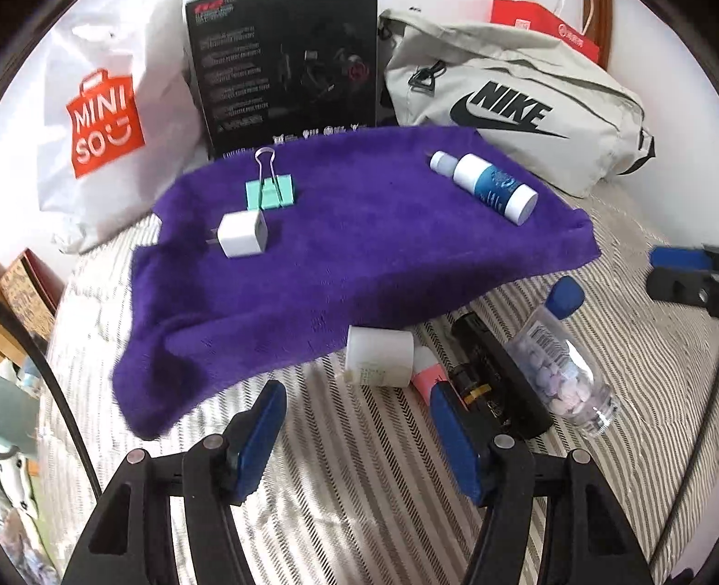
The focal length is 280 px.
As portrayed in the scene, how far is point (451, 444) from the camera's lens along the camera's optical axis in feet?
0.262

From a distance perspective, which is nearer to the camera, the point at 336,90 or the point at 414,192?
the point at 414,192

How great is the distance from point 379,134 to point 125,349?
29.2cm

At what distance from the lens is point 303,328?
132 millimetres

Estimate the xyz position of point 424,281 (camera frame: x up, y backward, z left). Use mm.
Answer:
(6, -138, -32)

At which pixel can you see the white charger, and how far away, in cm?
(243, 233), 17.5 cm

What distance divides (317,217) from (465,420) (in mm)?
182

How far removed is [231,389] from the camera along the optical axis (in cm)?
13.8

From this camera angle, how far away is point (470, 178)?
224mm

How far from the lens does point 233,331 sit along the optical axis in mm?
121

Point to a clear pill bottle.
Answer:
[562,362]

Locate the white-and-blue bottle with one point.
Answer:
(484,187)

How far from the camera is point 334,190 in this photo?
0.241 m

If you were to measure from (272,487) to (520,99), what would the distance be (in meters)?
0.409

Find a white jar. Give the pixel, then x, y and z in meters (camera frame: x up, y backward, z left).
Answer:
[379,356], at (-0.028, -0.123, -0.009)

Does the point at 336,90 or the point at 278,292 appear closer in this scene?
the point at 278,292

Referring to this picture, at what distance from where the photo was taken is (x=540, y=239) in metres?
0.158

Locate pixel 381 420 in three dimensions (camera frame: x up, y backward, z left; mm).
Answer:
(-63, -129, -11)

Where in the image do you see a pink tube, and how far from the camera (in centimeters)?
(429, 373), 13.2 centimeters

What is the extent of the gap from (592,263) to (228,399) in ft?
1.020

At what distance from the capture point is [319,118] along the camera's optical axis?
0.297 metres

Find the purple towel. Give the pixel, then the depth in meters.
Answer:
(362, 251), 0.193 meters

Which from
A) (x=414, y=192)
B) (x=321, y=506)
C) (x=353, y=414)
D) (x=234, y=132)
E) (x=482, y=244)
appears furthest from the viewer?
(x=234, y=132)
